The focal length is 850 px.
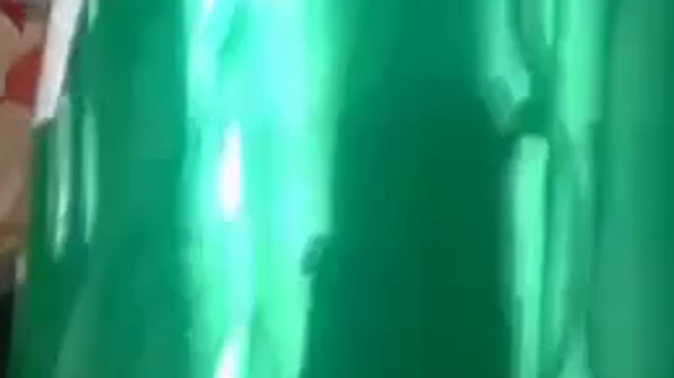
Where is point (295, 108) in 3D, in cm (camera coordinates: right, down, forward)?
(-0.3, -0.6, 5.7)

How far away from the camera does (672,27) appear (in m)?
0.061

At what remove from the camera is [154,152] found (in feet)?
0.198

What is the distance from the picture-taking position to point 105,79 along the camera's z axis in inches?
2.50

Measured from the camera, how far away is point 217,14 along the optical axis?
0.193 feet

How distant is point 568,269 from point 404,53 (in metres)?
0.018

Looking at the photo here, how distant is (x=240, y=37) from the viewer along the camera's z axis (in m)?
0.058

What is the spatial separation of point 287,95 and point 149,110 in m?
0.011

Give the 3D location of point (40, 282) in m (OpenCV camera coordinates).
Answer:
(-0.025, 0.008, 0.069)

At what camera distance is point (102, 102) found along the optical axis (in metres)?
0.063

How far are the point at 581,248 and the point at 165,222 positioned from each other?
0.029 metres

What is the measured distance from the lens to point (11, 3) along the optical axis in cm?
19.0

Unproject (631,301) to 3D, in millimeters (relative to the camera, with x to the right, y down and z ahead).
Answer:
(20, 7, 59)

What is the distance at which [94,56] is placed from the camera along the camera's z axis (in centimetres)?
6.4

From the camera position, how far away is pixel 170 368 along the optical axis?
0.193ft
